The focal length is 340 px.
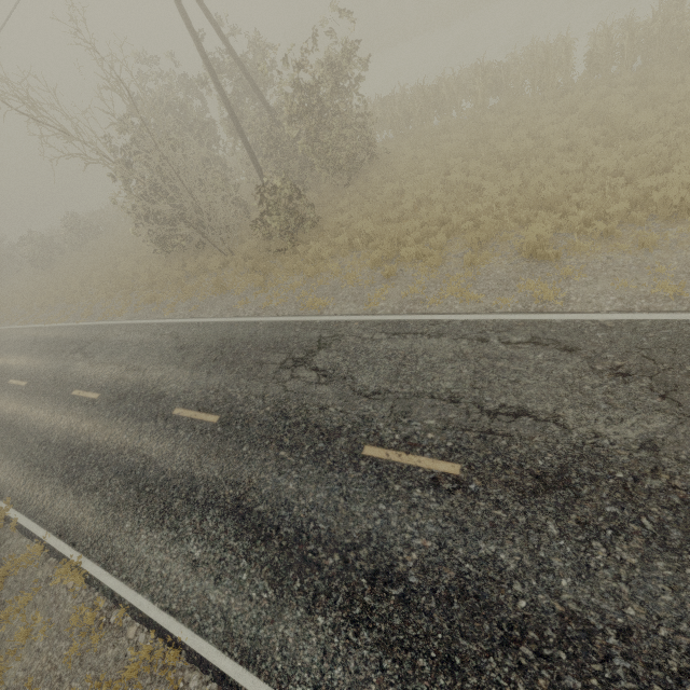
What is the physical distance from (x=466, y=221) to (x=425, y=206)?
1667 mm

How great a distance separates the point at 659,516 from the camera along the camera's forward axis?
14.3ft

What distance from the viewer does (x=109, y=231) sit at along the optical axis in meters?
28.9

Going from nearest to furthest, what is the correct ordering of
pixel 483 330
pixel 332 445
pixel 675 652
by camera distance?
pixel 675 652
pixel 332 445
pixel 483 330

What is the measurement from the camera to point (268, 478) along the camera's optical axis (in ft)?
22.7

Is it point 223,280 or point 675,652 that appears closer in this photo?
point 675,652

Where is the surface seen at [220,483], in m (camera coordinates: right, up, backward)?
(-2.63, -2.92, -7.28)

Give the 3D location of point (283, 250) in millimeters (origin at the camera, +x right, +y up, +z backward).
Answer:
(-2604, 3963, -14492)

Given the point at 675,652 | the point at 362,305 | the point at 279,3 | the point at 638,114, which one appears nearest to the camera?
the point at 675,652

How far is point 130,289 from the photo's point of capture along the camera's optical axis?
17672 mm

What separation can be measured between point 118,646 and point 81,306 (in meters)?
18.3

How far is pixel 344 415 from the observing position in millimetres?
7238

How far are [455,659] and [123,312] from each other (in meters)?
17.5

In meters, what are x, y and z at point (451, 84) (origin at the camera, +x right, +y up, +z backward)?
(5.09, 12.48, -16.53)

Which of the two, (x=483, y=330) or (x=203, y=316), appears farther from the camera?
(x=203, y=316)

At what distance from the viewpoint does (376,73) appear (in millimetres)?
34844

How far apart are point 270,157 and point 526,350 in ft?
54.2

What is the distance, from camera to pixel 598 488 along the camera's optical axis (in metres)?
4.78

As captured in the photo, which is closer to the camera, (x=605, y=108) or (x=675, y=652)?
(x=675, y=652)

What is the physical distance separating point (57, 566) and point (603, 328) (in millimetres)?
12539
